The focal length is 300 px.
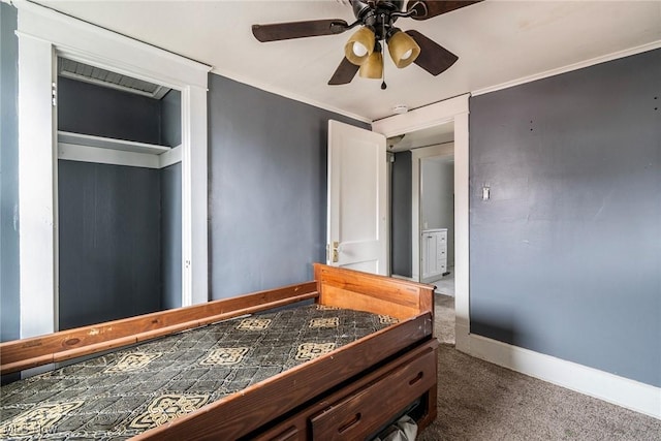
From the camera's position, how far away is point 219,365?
123 cm

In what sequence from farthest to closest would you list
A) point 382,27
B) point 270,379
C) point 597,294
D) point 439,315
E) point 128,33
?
1. point 439,315
2. point 597,294
3. point 128,33
4. point 382,27
5. point 270,379

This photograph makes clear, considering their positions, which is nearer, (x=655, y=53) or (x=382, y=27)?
(x=382, y=27)

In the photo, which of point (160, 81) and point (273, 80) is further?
point (273, 80)

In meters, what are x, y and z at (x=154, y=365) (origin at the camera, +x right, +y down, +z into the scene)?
(-0.73, 0.60, 1.23)

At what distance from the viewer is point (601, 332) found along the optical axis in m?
1.97

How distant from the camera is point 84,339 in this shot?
1.32 metres

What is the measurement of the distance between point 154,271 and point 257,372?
206cm

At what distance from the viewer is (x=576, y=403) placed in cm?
191

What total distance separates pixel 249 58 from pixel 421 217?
11.9 ft

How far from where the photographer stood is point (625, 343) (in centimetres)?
188

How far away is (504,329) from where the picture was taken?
2.38 meters

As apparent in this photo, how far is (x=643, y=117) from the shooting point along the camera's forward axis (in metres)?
1.82

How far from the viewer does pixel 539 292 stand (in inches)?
87.3

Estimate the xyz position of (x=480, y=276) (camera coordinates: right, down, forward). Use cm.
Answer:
(127, 47, 250)

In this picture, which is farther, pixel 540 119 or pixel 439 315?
pixel 439 315

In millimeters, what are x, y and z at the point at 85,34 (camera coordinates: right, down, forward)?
(-1306, -990, 1579)

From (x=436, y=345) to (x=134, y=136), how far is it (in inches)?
114

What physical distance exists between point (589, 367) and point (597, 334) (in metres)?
0.24

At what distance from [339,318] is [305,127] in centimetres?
167

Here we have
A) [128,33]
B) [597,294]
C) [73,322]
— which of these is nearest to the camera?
[128,33]

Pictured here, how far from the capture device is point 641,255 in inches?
72.1

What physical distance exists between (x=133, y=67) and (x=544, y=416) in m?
3.21
